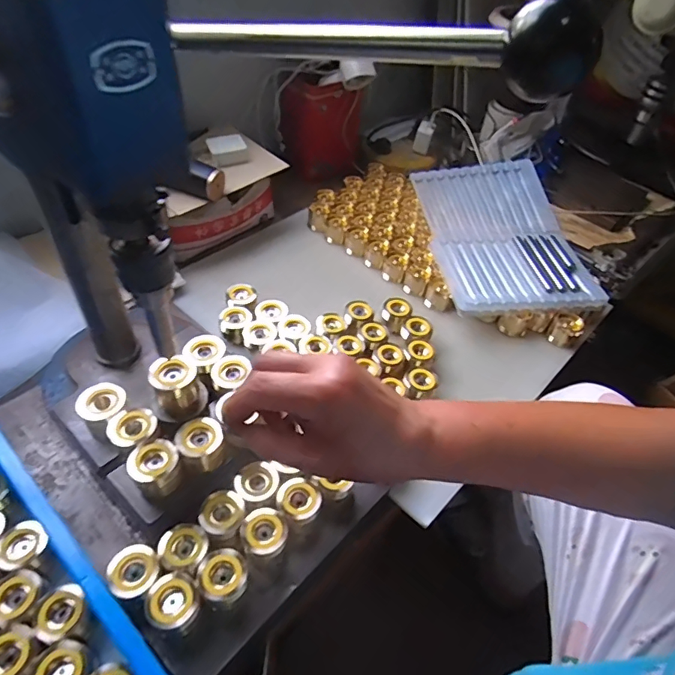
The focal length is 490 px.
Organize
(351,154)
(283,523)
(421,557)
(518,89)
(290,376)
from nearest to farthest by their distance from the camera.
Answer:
(518,89) < (290,376) < (283,523) < (421,557) < (351,154)

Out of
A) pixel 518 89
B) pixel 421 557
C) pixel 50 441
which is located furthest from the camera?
pixel 421 557

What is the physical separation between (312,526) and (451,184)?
2.064 ft

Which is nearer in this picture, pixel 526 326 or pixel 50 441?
pixel 50 441

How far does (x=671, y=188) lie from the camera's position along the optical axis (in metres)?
1.04

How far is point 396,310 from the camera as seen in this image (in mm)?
678

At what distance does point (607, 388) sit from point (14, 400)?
2.116 ft

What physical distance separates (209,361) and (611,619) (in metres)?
0.45

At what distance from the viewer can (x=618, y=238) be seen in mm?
833

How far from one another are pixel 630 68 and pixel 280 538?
120.1cm

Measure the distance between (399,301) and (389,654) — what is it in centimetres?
53.7

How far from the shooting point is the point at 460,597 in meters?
0.78

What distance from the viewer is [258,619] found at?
1.375ft

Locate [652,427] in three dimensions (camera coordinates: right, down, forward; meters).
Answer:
(0.214, 0.061, 0.334)

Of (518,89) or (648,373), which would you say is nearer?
(518,89)

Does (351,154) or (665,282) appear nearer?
(351,154)

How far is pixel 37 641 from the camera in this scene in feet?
1.26

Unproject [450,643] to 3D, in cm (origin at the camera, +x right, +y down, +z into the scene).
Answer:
(17.4, 47.1, 75.7)

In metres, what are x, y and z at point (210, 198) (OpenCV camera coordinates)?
(-0.179, -0.196, 0.693)

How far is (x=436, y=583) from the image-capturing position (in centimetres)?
78.7

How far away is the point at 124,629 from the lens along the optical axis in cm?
32.7

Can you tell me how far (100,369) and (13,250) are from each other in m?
0.26

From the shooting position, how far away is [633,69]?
3.466 feet
